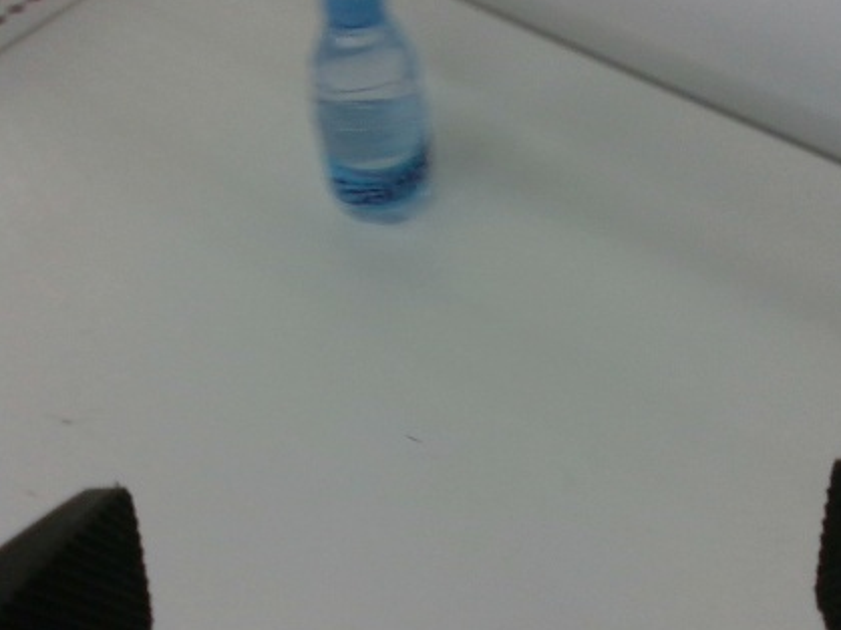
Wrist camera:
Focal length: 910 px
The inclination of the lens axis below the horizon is 60 deg.
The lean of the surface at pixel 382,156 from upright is 7 deg.
